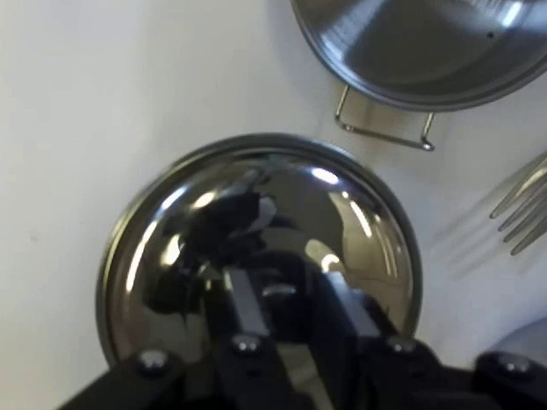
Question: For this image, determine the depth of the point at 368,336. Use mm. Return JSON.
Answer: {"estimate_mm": 140}

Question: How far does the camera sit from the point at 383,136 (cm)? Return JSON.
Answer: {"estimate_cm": 26.2}

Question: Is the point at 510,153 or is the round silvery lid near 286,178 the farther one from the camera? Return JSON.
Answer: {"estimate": "point at 510,153"}

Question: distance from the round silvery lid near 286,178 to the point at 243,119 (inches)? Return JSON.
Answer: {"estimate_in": 2.8}

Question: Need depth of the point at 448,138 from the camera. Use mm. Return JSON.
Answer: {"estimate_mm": 266}

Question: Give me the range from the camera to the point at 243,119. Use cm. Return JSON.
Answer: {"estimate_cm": 25.6}

